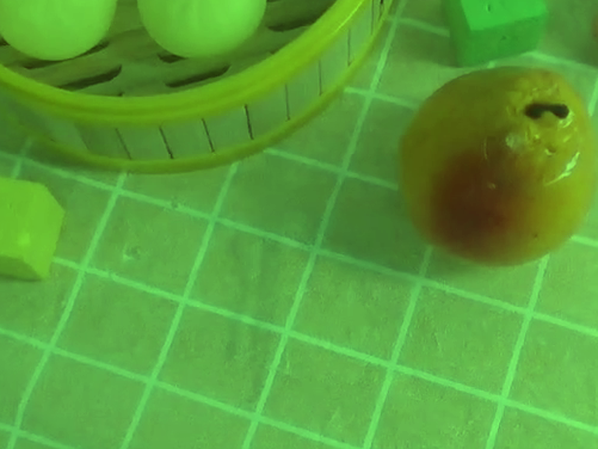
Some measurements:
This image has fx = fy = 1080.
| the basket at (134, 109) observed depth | 18 inches |
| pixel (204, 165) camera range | 20 inches |
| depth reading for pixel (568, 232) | 17 inches |
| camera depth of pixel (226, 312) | 19 inches |
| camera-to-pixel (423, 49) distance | 20 inches |
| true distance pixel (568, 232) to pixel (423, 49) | 5 inches |
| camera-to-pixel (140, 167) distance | 20 inches |
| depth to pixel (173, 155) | 19 inches |
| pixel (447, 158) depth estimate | 17 inches |
